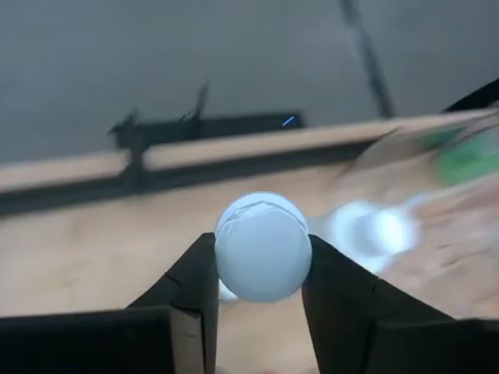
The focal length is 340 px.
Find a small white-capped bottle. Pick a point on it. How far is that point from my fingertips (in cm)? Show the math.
Where the fingertips would meet: pixel (271, 249), depth ~ 11.0 cm
Small white-capped bottle: pixel (263, 247), depth ~ 8.9 cm
Ahead = object depth - fingertip depth = 8.9 - 11.0 = -2.1 cm
Right of the fingertips ~ -0.4 cm
Down from the fingertips ~ -0.4 cm
Straight-line distance = sqrt(ahead**2 + right**2 + down**2) = sqrt((-2.1)**2 + (-0.4)**2 + (-0.4)**2) = 2.2 cm
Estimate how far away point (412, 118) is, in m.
0.442
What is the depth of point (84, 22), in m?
1.234
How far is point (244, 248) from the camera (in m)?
0.089
